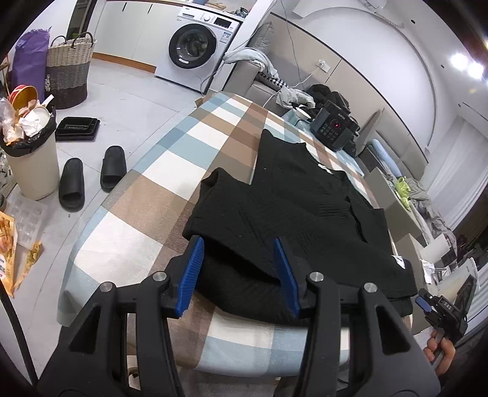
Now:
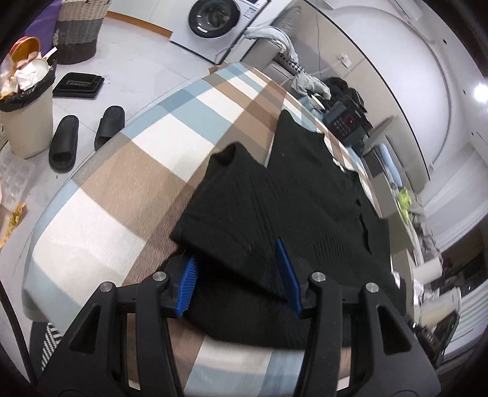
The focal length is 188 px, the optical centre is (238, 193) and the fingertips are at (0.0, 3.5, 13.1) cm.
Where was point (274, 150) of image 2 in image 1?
[258, 167]
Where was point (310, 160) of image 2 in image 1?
[294, 170]
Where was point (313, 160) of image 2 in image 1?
[297, 169]
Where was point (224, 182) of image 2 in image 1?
[213, 199]
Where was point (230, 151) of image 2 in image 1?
[215, 176]
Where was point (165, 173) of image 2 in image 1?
[171, 196]
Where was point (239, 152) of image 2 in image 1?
[221, 176]
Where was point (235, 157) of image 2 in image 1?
[218, 180]
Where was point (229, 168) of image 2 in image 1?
[215, 189]
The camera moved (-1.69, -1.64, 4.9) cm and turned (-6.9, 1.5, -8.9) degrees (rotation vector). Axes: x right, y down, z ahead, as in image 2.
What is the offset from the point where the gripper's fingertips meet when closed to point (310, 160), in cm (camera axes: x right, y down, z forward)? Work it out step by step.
Match in image 1: (294, 170)
Lens distortion: too large to triangulate
Depth ≈ 29.8 cm
Right of the camera ≈ 12.1 cm
Down from the camera ≈ -5.6 cm
Offset = (right, down, depth) - fingertips = (12.1, -5.6, 29.8) - (0.0, 3.5, 13.1) = (12.1, -9.1, 16.7) cm
Would closing now pinch that exact spot? no
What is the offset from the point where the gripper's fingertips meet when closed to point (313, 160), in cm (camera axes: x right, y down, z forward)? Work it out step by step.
Match in image 1: (297, 169)
Lens distortion: too large to triangulate
Depth ≈ 30.5 cm
Right of the camera ≈ 13.0 cm
Down from the camera ≈ -5.8 cm
Offset = (right, down, depth) - fingertips = (13.0, -5.8, 30.5) - (0.0, 3.5, 13.1) = (13.0, -9.3, 17.4) cm
Would closing now pinch that exact spot? no
